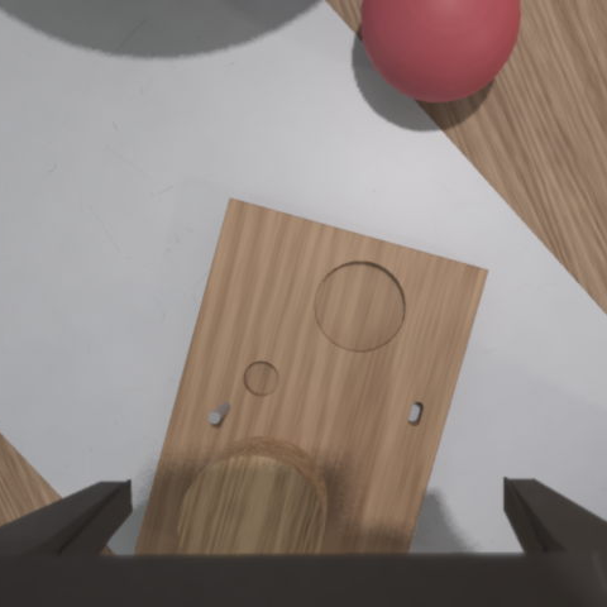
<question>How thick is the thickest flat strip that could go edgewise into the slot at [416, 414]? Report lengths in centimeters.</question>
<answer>0.5</answer>
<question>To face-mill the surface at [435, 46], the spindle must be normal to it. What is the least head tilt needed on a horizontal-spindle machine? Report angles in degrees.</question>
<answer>53</answer>
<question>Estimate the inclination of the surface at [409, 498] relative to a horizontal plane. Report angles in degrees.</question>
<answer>0</answer>
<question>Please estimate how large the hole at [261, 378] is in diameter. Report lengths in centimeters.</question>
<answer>1.4</answer>
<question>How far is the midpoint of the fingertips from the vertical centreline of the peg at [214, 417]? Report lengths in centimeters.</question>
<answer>4.3</answer>
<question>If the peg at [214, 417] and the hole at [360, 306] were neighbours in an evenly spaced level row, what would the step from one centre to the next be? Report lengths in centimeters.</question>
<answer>6.6</answer>
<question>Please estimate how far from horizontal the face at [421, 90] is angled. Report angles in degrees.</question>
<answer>80</answer>
